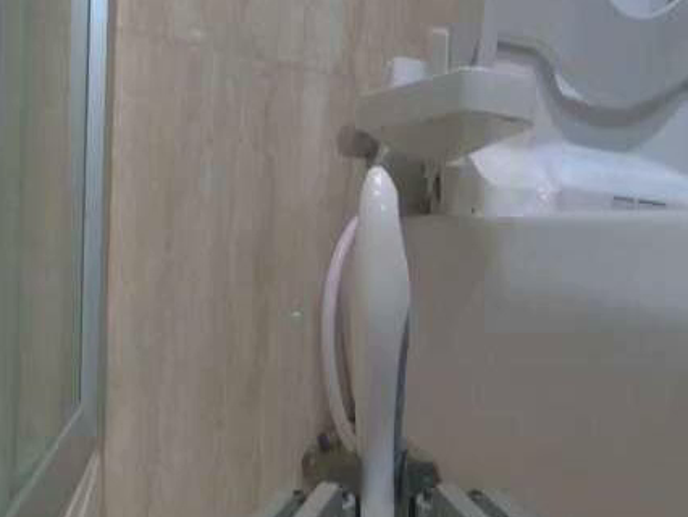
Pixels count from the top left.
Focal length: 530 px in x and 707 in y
Q1. How far is it from the surface at column 648, row 280 over to the surface at column 189, row 176?
A1. Straight line: 67.3 centimeters.

Q2. Please report the distance between the lens and the surface at column 648, row 280.
A2. 35.8 centimeters, roughly.

Q3. What distance is there between the surface at column 530, row 480 and the surface at column 566, row 482?
A3. It comes to 3.3 centimeters.

Q4. Tell me how far into the scene the surface at column 420, row 21 sits, measured from the camera.
A4. 94.2 centimeters, roughly.

Q5. does the surface at column 192, row 128 sit further than 200 centimeters away from the lens
A5. no

Q6. Of the surface at column 189, row 176 and the surface at column 566, row 482, which is a longer way from the camera?
A6. I'd go with the surface at column 189, row 176.

Q7. How far is the surface at column 504, row 470 from where the picture was taken?
A7. The surface at column 504, row 470 sits about 45.2 centimeters away.

Q8. Where along the depth axis is the surface at column 530, row 480, counting from the camera?
A8. About 43.2 centimeters.

